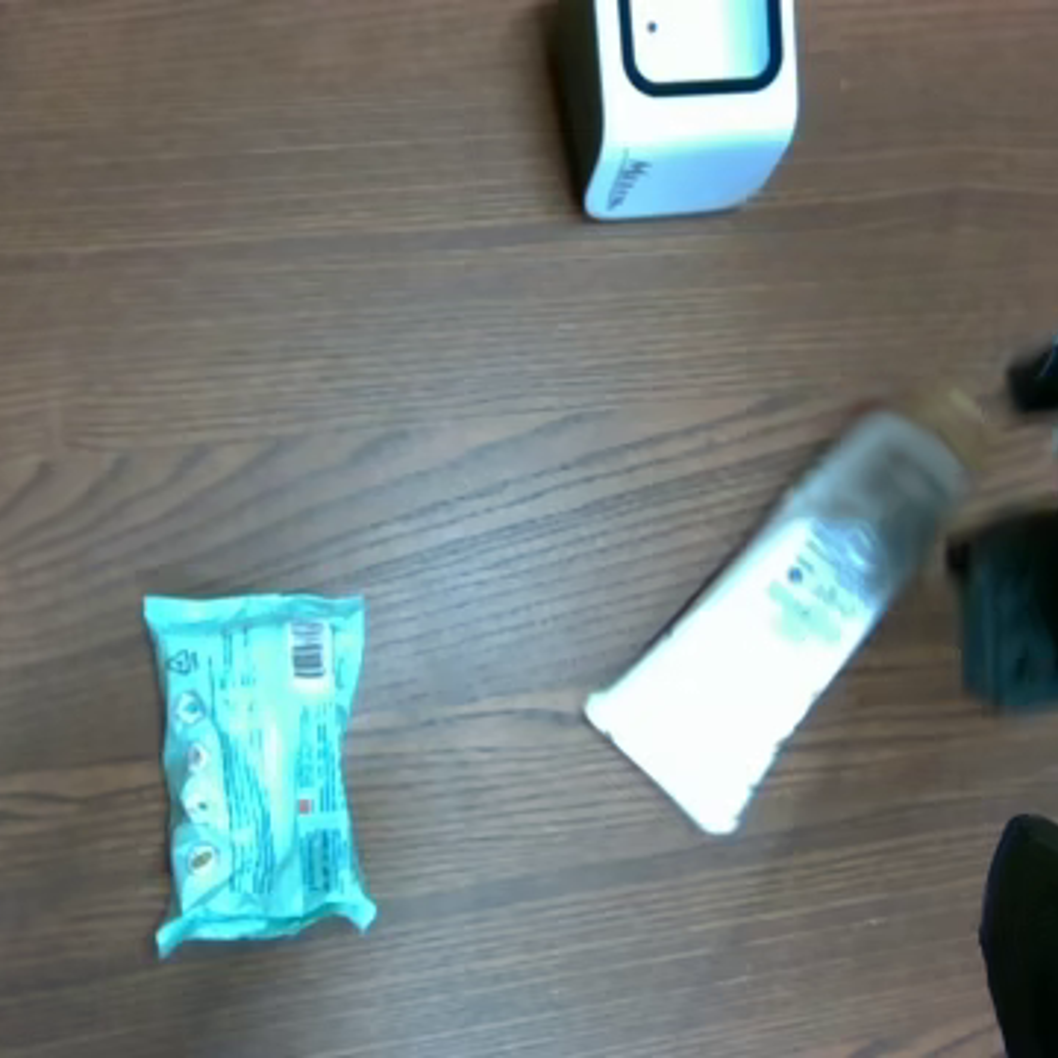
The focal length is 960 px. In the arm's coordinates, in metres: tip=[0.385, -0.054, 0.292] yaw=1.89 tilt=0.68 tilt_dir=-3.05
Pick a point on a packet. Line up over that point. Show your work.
Packet: at (260, 771)
Going straight down, the gripper lands at: (332, 768)
Offset right in the picture: about -0.027 m
Offset up in the picture: about -0.002 m
Picture right, in the arm's axes = (cos(yaw), sin(yaw)) = (cos(1.89), sin(1.89)) = (-0.314, 0.949)
Picture up, in the arm's axes = (-sin(yaw), cos(yaw)) = (-0.949, -0.314)
Move = offset right * picture right + offset up * picture up = -0.027 * (-0.314, 0.949) + (-0.002) * (-0.949, -0.314) = (0.010, -0.025) m
Target = tip + move = (0.385, -0.054) + (0.010, -0.025) = (0.395, -0.079) m
Length of the move = sqrt(0.010^2 + (-0.025)^2) = 0.027 m
Already lined up (within 0.02 m)? 0.027 >= 0.02, so no
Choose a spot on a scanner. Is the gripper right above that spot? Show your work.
Scanner: at (680, 107)
Going straight down, the gripper lands at: (332, 768)
Offset right in the picture: about 0.128 m
Offset up in the picture: about 0.266 m
Picture right, in the arm's axes = (cos(yaw), sin(yaw)) = (cos(1.89), sin(1.89)) = (-0.314, 0.949)
Picture up, in the arm's axes = (-sin(yaw), cos(yaw)) = (-0.949, -0.314)
Move = offset right * picture right + offset up * picture up = 0.128 * (-0.314, 0.949) + 0.266 * (-0.949, -0.314) = (-0.293, 0.038) m
Target = tip + move = (0.385, -0.054) + (-0.293, 0.038) = (0.092, -0.016) m
Length of the move = sqrt((-0.293)^2 + 0.038^2) = 0.295 m
Lined up (within 0.02 m)? 0.295 >= 0.02, so no
